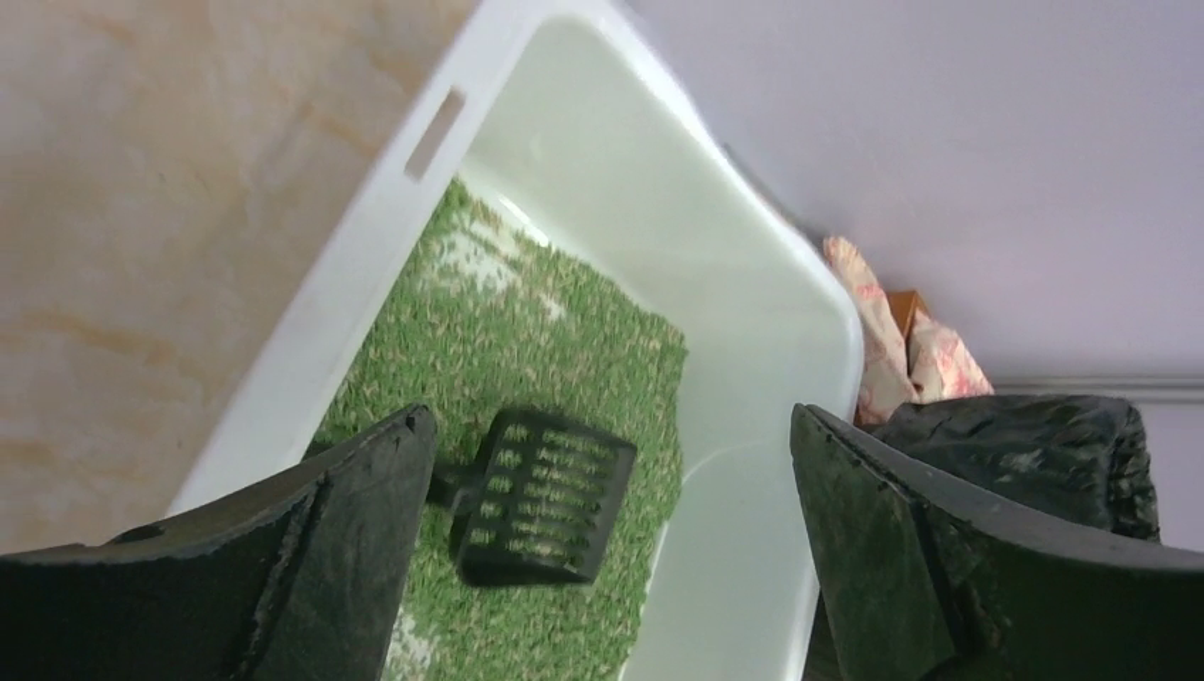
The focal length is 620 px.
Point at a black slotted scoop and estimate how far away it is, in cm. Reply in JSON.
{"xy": [533, 500], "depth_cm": 35.0}
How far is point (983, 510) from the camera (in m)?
0.086
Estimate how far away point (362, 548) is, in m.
0.107
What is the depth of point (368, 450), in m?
0.114
